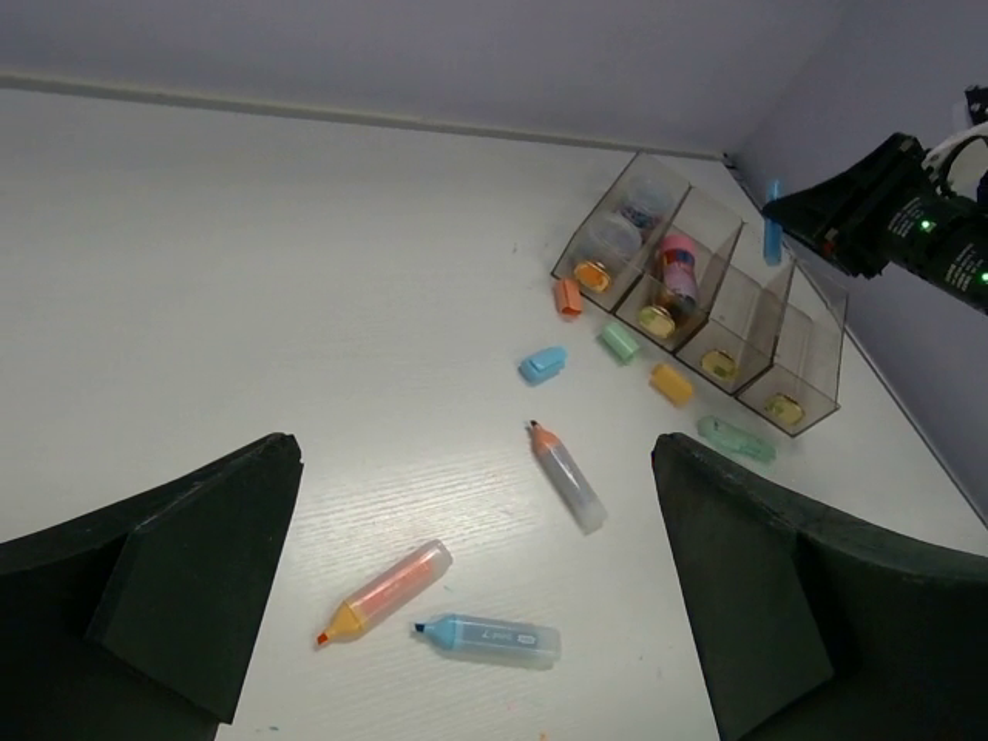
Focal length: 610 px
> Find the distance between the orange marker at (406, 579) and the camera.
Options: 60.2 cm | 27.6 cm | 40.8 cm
40.8 cm
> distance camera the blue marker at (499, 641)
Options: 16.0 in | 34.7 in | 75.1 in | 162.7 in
16.0 in
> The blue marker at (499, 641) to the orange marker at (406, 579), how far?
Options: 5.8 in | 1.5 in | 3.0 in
3.0 in
